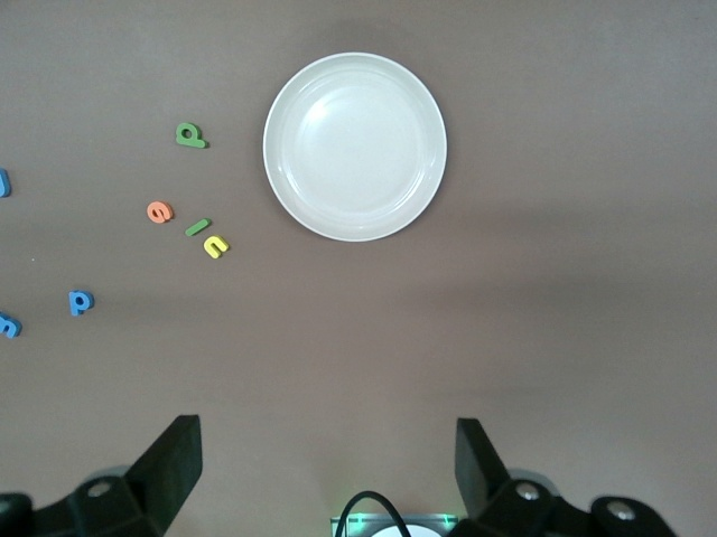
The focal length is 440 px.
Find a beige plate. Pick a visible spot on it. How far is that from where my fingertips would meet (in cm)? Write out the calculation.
Where the fingertips would meet: pixel (332, 427), depth ≈ 16.4 cm
Beige plate: pixel (354, 147), depth ≈ 48.4 cm
Forward = object depth − fingertip depth = 48.4 − 16.4 = 32.0 cm
Right of the fingertips ≈ 0.3 cm
Down from the fingertips ≈ -19.8 cm
Total distance = √(forward² + right² + down²) = √(32.0² + 0.3² + (-19.8)²) = 37.6 cm
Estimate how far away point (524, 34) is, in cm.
45.1
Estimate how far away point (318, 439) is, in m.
0.619
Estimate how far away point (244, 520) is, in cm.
67.2
